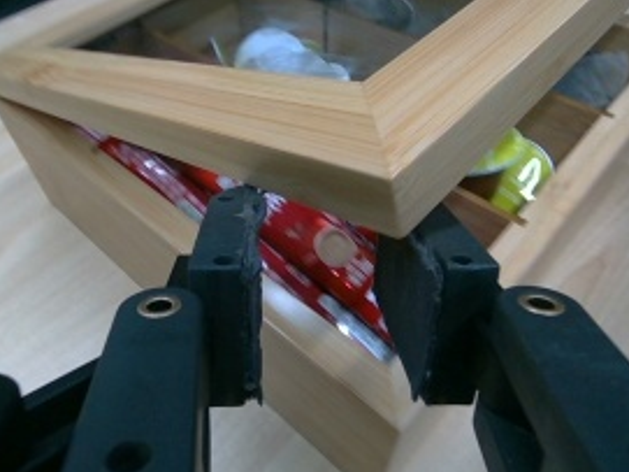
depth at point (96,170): 7.3in.
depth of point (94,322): 8.9in.
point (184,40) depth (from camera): 10.8in.
